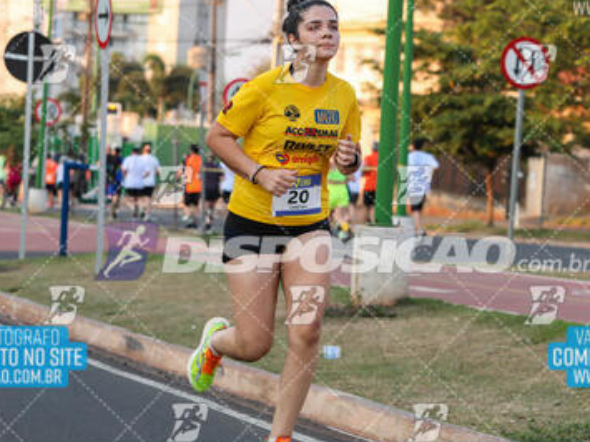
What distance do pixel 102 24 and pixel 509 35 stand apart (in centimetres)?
2048

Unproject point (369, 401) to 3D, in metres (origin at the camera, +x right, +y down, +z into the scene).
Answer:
(0.43, 1.03, 7.54)

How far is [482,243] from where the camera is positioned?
80.9ft

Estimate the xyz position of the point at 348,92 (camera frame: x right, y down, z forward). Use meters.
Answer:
(0.24, -0.58, 5.91)

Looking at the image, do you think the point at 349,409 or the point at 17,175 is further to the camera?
the point at 17,175

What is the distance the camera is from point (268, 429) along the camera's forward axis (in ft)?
23.5

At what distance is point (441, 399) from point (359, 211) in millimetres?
29274

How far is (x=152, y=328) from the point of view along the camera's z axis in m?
10.8

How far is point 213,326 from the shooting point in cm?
645

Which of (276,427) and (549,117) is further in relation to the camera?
(549,117)

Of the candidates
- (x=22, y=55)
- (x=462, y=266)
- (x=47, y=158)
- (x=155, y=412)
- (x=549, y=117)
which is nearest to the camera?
(x=155, y=412)

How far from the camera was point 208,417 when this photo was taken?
7.44 metres

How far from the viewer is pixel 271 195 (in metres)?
5.74

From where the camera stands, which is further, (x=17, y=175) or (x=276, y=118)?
(x=17, y=175)

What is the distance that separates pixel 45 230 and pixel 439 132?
41.3ft

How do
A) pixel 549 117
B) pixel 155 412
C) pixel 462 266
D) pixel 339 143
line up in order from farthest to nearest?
pixel 549 117 > pixel 462 266 > pixel 155 412 > pixel 339 143

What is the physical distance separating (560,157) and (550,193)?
127 cm

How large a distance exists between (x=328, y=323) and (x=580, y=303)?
3094mm

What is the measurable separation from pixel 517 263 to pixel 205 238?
487 cm

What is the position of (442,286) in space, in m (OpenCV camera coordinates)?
(1.71, 0.76, 15.15)

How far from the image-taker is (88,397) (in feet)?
26.1

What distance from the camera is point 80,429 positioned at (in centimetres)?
694

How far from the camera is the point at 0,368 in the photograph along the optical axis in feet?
28.1
